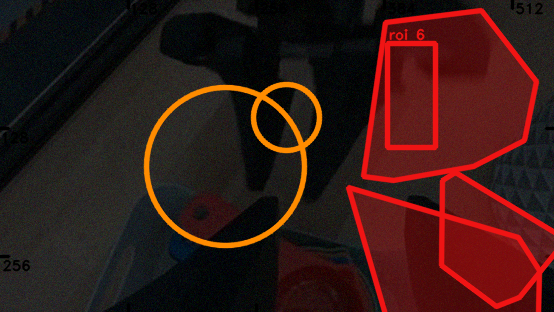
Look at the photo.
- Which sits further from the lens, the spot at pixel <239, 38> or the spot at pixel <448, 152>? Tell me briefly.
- The spot at pixel <448, 152> is more distant.
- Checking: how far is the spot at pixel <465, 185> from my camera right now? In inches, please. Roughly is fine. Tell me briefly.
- The depth is 16 inches.
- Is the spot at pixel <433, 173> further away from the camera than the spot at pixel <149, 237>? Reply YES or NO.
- YES
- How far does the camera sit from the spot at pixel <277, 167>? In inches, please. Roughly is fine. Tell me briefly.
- It's 16 inches away.
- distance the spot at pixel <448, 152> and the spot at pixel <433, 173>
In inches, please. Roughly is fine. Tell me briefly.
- It's about 1 inch.
